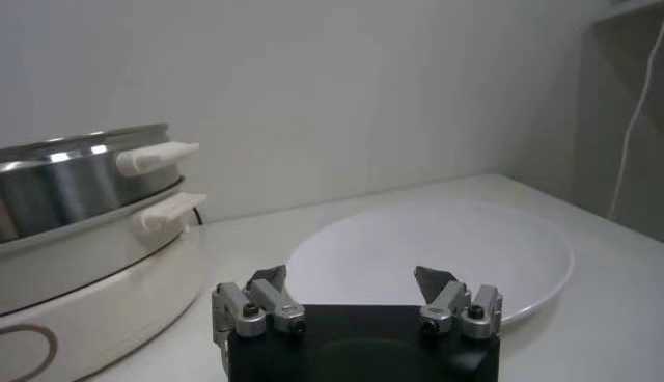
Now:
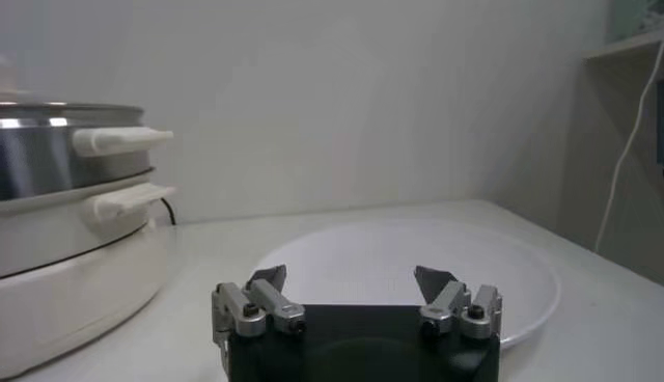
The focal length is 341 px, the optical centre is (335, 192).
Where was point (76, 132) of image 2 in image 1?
[118, 156]
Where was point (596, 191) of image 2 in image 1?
[608, 156]
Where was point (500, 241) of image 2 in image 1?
[514, 217]
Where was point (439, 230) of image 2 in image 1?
[454, 211]
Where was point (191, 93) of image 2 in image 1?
[203, 98]
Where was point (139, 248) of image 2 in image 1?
[180, 253]
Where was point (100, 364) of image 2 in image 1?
[162, 358]
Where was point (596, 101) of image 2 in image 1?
[604, 65]
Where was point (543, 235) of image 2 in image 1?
[556, 206]
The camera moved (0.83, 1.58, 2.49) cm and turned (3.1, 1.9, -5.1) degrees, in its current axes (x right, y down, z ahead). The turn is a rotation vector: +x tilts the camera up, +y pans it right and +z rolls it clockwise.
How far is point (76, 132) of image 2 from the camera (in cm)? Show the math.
Match in image 1: (118, 156)
Lens distortion: small
Without the rotation = (118, 156) rotated by (-3.1, -1.9, 5.1) degrees = (106, 154)
Disparity in x = 106 - 76 = 30 px
Pixels from centre = 106 - 335 = -229 px
Depth = (focal length * move right - pixels from centre * move ahead) / disparity = (341 * 0.83 - (-229) * 2.49) / 30 = (283.03 - (-570.21)) / 30 = 853.24 / 30 = 28.4 cm
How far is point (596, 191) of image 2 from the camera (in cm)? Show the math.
Match in image 1: (608, 156)
Lens distortion: small
Without the rotation = (608, 156) rotated by (-3.1, -1.9, 5.1) degrees = (591, 198)
Disparity in y = 198 - 191 = 7 px, too small to triangulate
Estimated depth: about 75.0 cm
